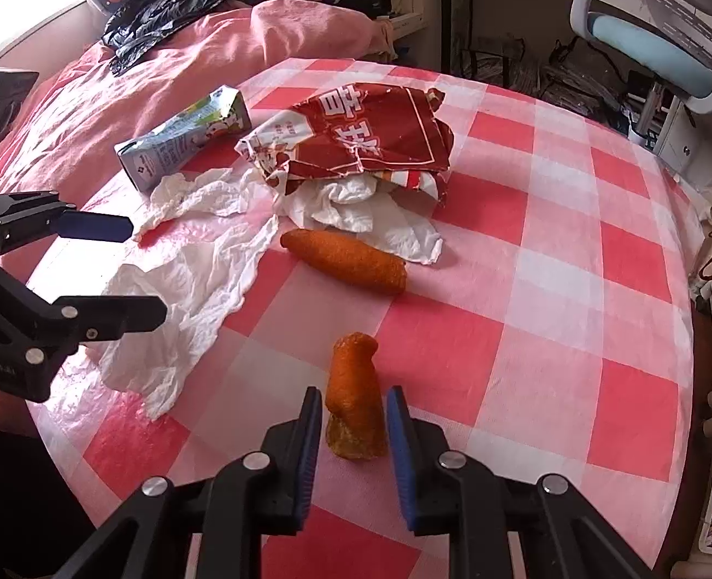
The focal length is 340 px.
**Question:** depth from camera for the spot at pixel x=210, y=276
Reply in plain English.
**Answer:** Judging by eye, the spot at pixel x=210, y=276 is 172 millimeters from the camera.

**Question:** What depth does the camera see the spot at pixel x=236, y=319 at? Reply in plain English.
**Answer:** Along the camera's viewing axis, the spot at pixel x=236, y=319 is 168 millimeters out.

**Question:** distance from camera to the spot at pixel x=345, y=142? Reply in plain English.
**Answer:** From where the picture was taken, the spot at pixel x=345, y=142 is about 194 millimeters away.

**Question:** Which is nearer to the camera, would you say: the spot at pixel x=243, y=447 or the spot at pixel x=107, y=165? Reply in plain English.
**Answer:** Between the spot at pixel x=243, y=447 and the spot at pixel x=107, y=165, the one that comes first in depth is the spot at pixel x=243, y=447.

**Question:** How far back from the lens is the spot at pixel x=193, y=521? Reply in plain English.
**Answer:** The camera sees the spot at pixel x=193, y=521 at a depth of 58 millimeters.

**Question:** Looking at this photo, what's the depth of the spot at pixel x=490, y=367? Reply in plain English.
**Answer:** The estimated depth of the spot at pixel x=490, y=367 from the camera is 140 millimeters.

